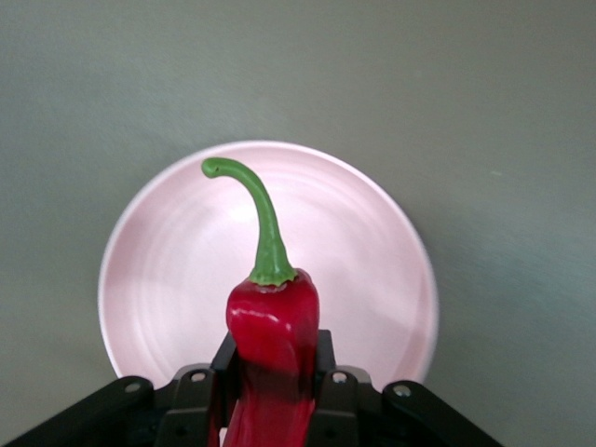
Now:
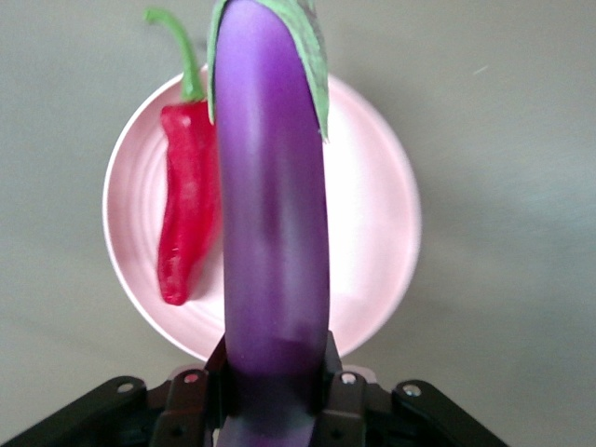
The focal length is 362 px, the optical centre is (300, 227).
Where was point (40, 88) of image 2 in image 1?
[42, 143]
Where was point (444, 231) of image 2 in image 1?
[455, 325]
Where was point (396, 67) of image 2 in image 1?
[419, 165]
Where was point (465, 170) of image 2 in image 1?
[478, 268]
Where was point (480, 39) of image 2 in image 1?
[498, 148]
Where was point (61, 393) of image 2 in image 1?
out of view
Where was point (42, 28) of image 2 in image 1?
[55, 84]
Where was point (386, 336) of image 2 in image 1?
hidden
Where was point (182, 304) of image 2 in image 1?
hidden
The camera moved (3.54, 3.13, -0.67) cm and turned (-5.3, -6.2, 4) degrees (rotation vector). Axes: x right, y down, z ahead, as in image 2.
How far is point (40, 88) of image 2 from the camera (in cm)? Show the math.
Match in image 1: (42, 143)
Lens distortion: small
Corrected for the turn = (42, 143) rotated by (5.3, 6.2, -4) degrees = (86, 130)
Parallax in x = 86 - 40 = 46 px
Pixels from centre = 86 - 300 = -214 px
Depth = (focal length * move right - pixels from centre * move ahead) / parallax = (362 * 3.54 - (-214) * (-0.67)) / 46 = (1281.48 - 143.38) / 46 = 1138.1 / 46 = 24.7 cm
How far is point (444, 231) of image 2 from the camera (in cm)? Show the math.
Match in image 1: (455, 325)
Lens distortion: small
Corrected for the turn = (455, 325) rotated by (5.3, 6.2, -4) degrees = (506, 281)
Parallax in x = 506 - 444 = 62 px
Pixels from centre = 506 - 300 = 206 px
Depth = (focal length * move right - pixels from centre * move ahead) / parallax = (362 * 3.54 - 206 * (-0.67)) / 62 = (1281.48 - (-138.02)) / 62 = 1419.5 / 62 = 22.9 cm
